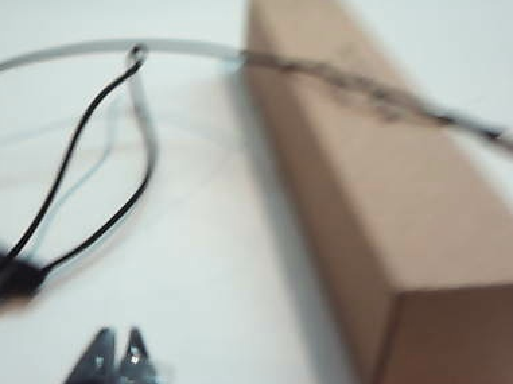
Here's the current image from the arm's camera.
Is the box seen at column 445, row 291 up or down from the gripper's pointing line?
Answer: down
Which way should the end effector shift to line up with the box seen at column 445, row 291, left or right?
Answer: right
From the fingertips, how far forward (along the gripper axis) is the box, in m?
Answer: 0.097
